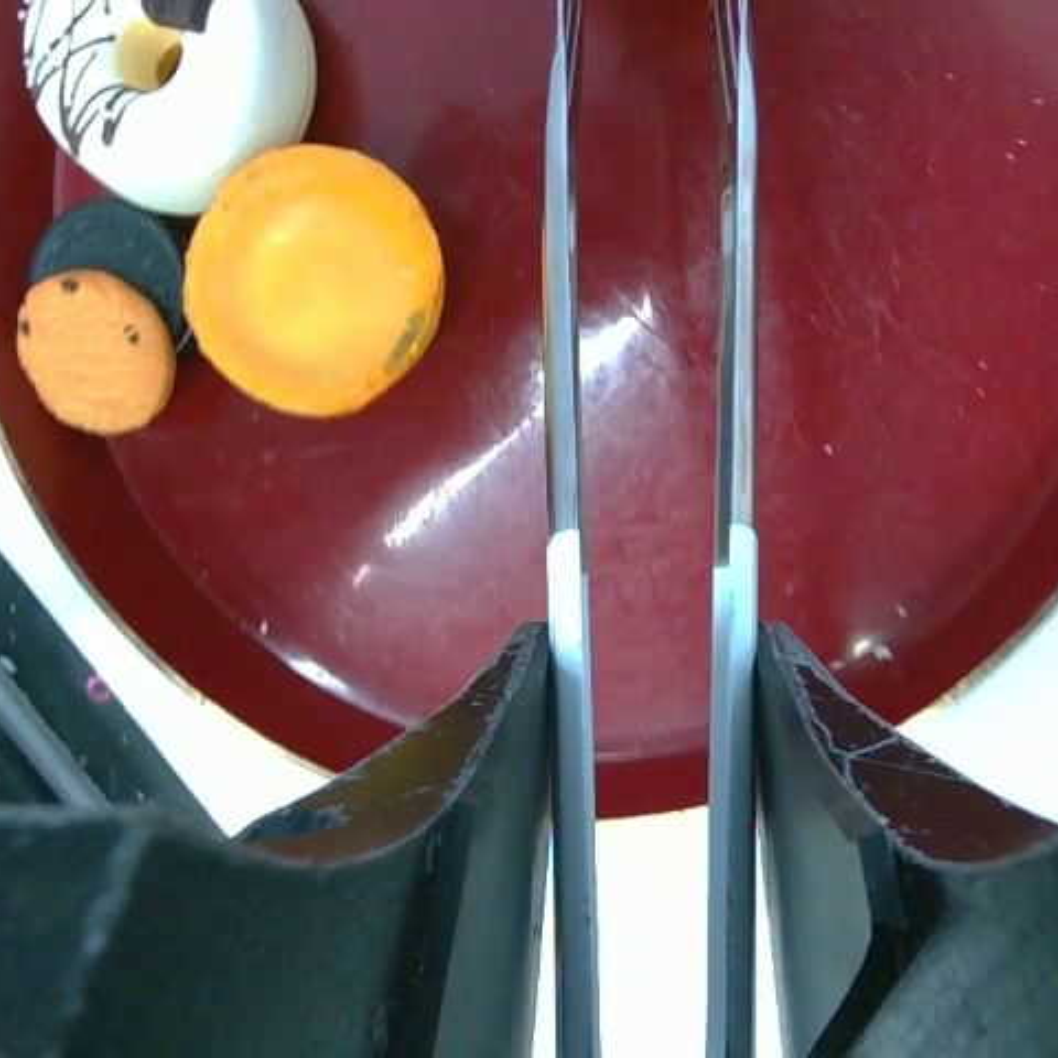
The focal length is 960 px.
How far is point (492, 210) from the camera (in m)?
0.243
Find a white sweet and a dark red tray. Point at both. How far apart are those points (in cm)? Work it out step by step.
White sweet: pixel (166, 104), depth ≈ 21.9 cm
Dark red tray: pixel (997, 131), depth ≈ 22.5 cm
Difference in the image plane ≈ 19.4 cm
Depth difference = 22.5 − 21.9 = 0.6 cm
Total distance = √(difference in the image plane² + depth difference²) = √(19.4² + 0.6²) = 19.4 cm
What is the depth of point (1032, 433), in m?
0.231
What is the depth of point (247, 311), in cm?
22.4
